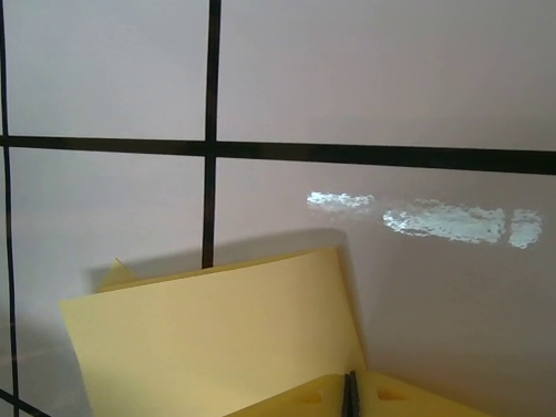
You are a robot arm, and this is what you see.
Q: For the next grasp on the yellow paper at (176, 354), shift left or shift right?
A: left
